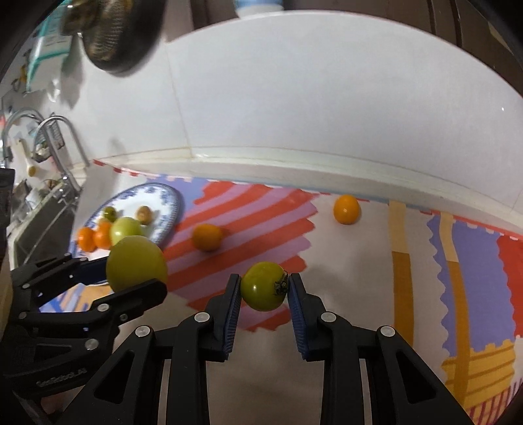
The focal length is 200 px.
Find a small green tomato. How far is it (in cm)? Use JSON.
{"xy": [264, 286], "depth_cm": 10.4}
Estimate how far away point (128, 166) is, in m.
0.365
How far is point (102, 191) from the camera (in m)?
0.321
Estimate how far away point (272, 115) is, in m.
0.226
